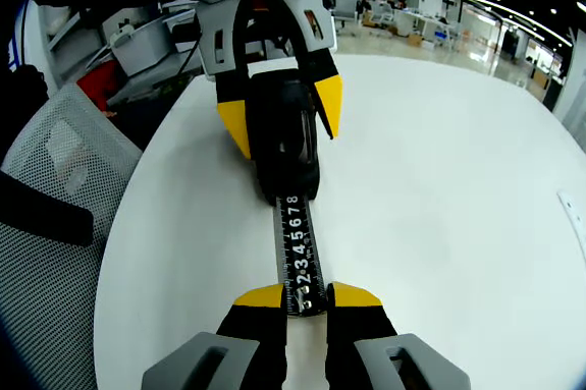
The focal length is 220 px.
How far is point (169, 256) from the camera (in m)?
0.14
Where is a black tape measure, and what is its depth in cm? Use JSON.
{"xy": [296, 234], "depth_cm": 14.0}
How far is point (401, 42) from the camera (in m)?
3.11
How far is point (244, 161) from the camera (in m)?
0.21
